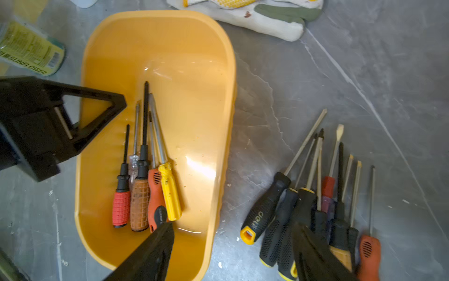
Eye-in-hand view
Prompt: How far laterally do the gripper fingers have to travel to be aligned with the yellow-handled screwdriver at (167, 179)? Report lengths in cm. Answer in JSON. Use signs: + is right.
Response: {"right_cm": -7.7}

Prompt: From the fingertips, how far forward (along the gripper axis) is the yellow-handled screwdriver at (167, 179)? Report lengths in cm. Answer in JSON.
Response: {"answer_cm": 9.6}

